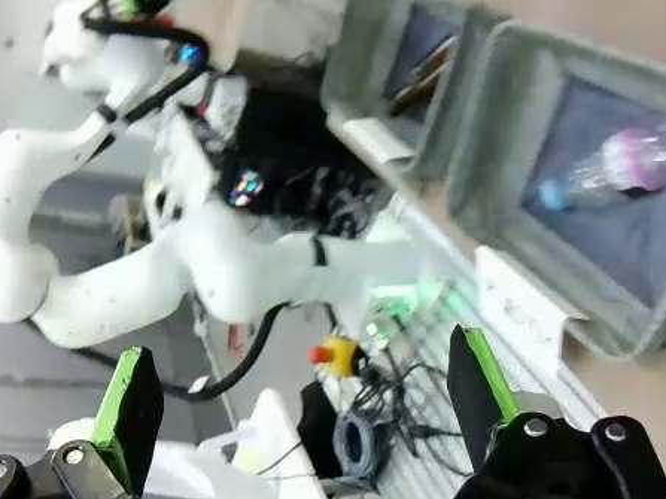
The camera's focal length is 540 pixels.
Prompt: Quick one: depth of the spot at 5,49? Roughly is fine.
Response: 404 cm.

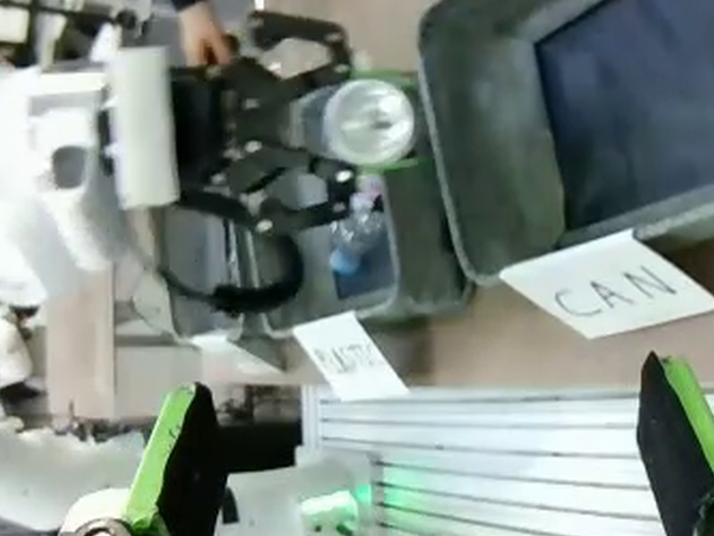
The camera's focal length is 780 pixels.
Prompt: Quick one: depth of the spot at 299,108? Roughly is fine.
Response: 43 cm.

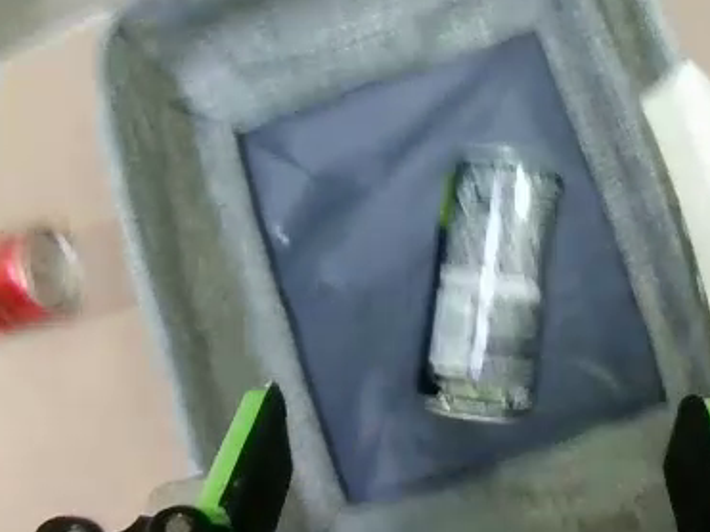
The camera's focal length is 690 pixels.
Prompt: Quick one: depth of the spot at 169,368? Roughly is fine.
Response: 25 cm.

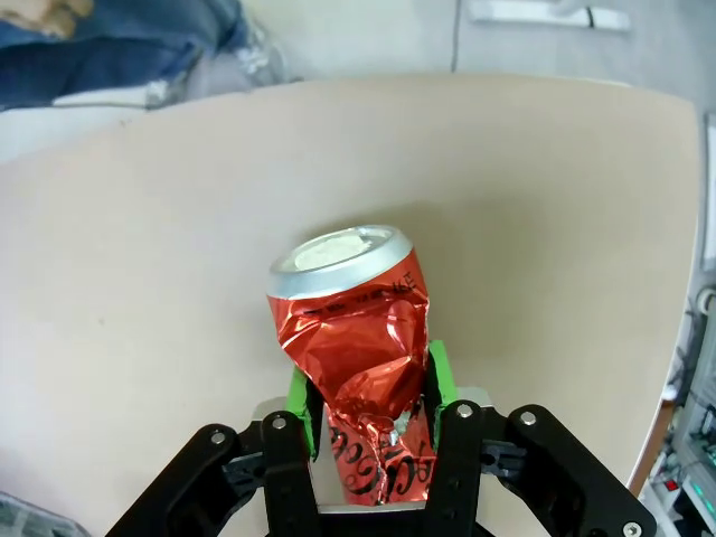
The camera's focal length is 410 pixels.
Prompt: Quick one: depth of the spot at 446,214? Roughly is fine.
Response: 16 cm.

